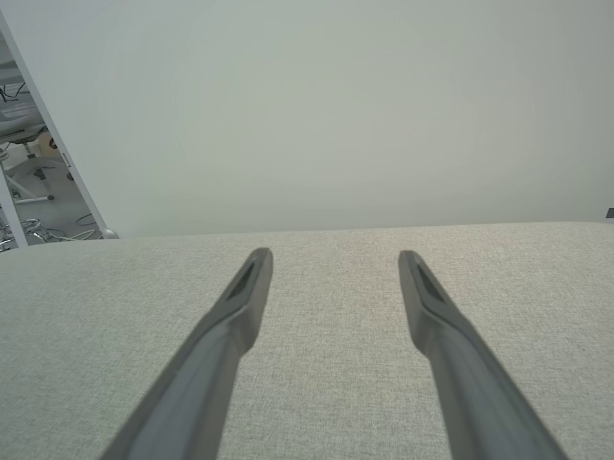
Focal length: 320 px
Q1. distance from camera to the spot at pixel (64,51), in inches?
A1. 25.3 in

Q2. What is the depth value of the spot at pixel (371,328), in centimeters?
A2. 27.0 cm

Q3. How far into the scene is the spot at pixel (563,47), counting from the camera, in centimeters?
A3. 42.6 cm

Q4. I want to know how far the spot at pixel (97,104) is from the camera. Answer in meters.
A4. 0.687 m

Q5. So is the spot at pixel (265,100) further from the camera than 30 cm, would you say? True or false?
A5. true

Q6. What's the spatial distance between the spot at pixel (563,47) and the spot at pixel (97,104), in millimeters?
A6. 865 mm

